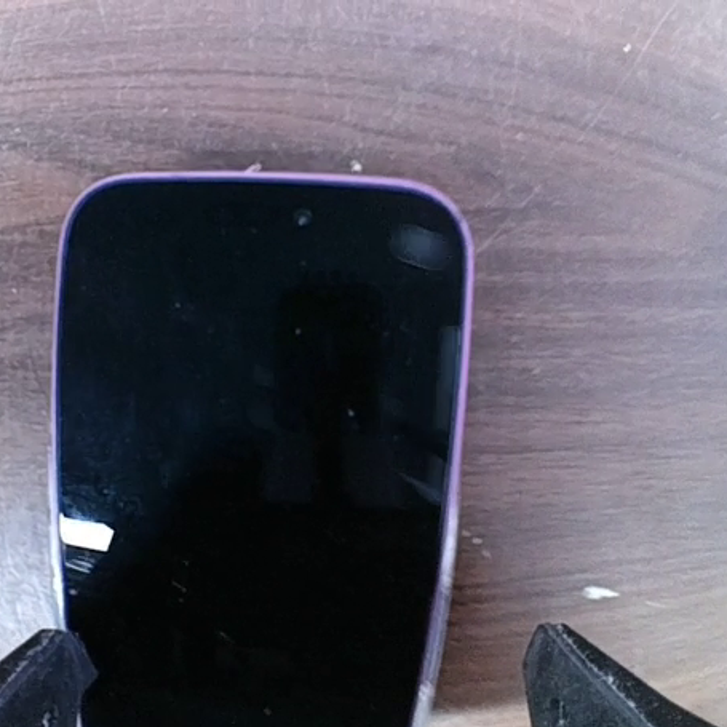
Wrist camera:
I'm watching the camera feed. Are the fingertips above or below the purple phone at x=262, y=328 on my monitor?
The fingertips appear below the purple phone at x=262, y=328 in the image.
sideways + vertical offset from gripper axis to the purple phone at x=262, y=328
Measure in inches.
Slide 0.3 inches to the left and 2.3 inches up.
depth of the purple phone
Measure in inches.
3.7 inches from the camera.
